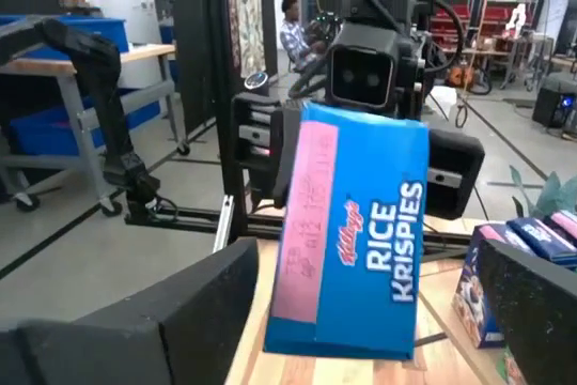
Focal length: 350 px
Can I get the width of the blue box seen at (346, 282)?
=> It's about 4.1 centimeters across.
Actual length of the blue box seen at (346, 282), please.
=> around 7.3 centimeters
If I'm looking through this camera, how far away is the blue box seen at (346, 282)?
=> Around 10.0 centimeters.
